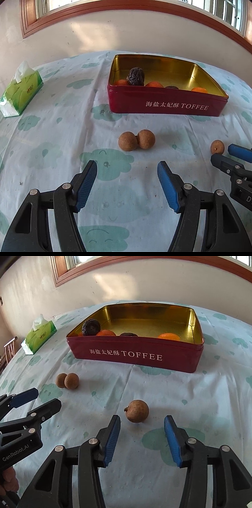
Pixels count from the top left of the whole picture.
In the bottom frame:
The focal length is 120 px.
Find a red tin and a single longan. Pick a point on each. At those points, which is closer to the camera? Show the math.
Red tin: at (143, 355), depth ≈ 16.7 cm
Single longan: at (137, 411), depth ≈ 11.9 cm
Compare the depths: 11.9 < 16.7
Answer: single longan
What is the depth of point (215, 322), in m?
0.280
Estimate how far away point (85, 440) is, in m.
0.122
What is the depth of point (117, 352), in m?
0.174
